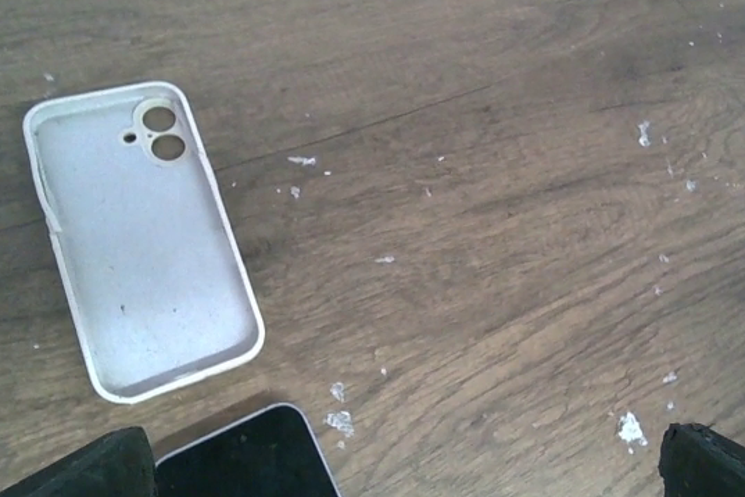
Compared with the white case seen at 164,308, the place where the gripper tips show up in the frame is lower.
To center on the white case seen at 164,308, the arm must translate left.
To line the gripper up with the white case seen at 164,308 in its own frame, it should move 112 mm to the left and 55 mm down.
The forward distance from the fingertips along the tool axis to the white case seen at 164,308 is 148 mm.
